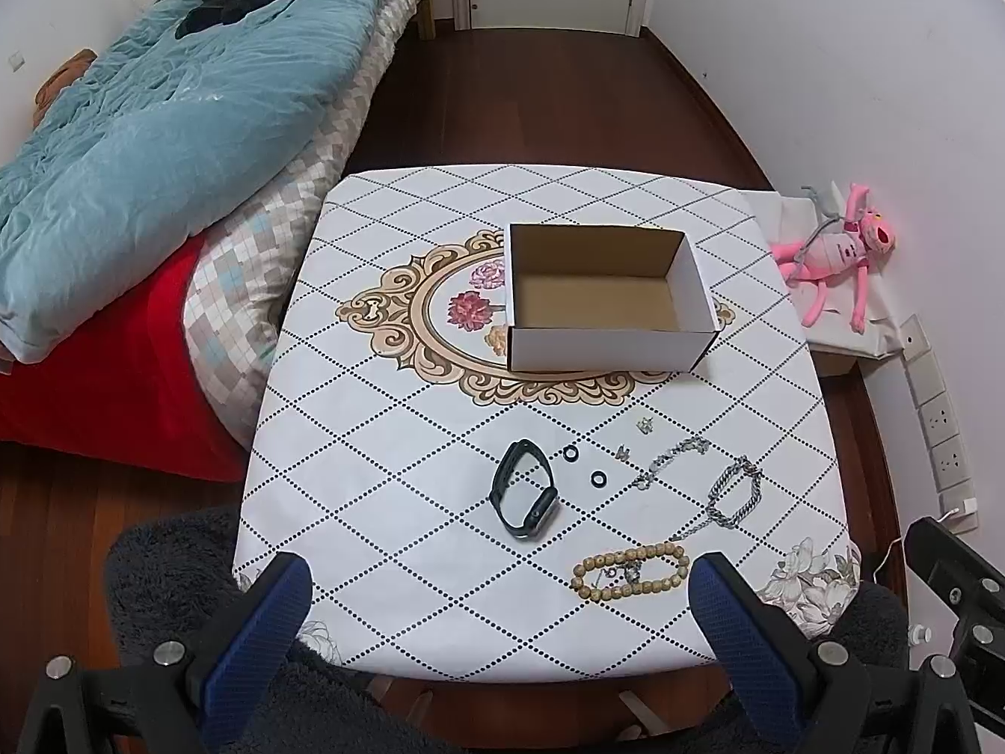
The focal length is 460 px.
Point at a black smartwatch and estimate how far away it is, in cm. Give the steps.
Pixel: (545, 502)
Edge pixels: (497, 471), (552, 509)
Size in pixels = sqrt((552 - 497)^2 + (509 - 471)^2) = 67 px
True size ≈ 5.2 cm
Distance from the camera = focal length * true size / size in pixels = 460 * 5.2 / 67 = 35.7 cm
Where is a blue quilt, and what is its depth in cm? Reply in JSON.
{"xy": [167, 134], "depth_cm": 34.3}
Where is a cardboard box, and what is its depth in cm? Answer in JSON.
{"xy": [595, 296], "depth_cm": 43.0}
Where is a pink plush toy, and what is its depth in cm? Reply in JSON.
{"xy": [865, 235], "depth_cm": 63.4}
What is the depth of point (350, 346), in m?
0.412
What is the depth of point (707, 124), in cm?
128.3
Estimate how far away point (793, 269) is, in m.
0.740
